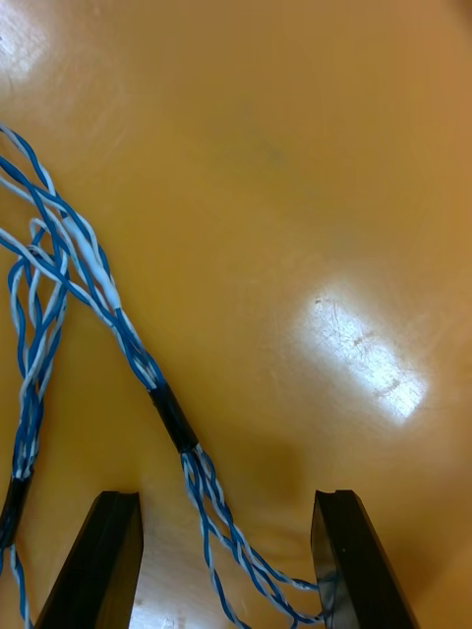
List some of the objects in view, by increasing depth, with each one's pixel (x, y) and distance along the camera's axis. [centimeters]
- blue white twisted cable: [64, 248], 8.6 cm
- blue white twisted cable: [34, 360], 8.7 cm

